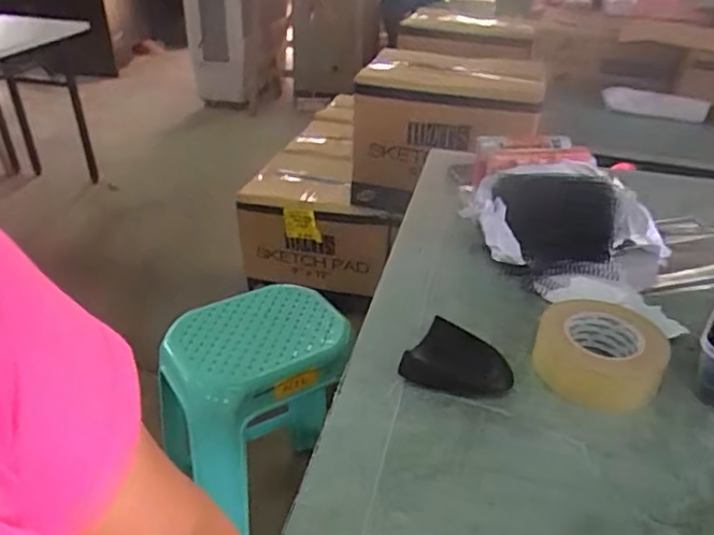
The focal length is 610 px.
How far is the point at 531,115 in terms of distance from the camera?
5.460 ft

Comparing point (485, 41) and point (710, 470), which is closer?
point (710, 470)

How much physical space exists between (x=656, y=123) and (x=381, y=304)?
182.3cm

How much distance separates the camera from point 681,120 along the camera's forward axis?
2.157 m

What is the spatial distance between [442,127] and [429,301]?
1.074 metres

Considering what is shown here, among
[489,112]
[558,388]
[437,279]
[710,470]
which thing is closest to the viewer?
[710,470]

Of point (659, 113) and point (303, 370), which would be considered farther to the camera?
point (659, 113)

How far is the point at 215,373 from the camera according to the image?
1083mm

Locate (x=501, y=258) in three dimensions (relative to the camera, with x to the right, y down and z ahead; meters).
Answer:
(0.203, -0.013, 0.857)

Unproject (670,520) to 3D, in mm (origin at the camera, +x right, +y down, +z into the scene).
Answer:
(269, 217, 523)

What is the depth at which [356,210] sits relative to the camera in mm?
1897

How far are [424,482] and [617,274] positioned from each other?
19.63 inches

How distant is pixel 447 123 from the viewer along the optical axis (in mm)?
1784

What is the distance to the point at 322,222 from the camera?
188.8 centimetres

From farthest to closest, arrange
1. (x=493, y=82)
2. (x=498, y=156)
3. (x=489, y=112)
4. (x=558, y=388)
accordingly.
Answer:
(x=493, y=82), (x=489, y=112), (x=498, y=156), (x=558, y=388)

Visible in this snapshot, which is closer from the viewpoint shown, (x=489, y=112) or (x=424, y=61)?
(x=489, y=112)

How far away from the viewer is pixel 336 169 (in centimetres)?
204.2

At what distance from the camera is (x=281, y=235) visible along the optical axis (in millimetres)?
2018

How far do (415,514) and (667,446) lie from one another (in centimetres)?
25.9

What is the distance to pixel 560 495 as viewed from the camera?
1.777ft

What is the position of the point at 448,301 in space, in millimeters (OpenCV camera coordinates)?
(123, 45, 817)

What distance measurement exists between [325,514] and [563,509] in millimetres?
207

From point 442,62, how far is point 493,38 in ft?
1.969
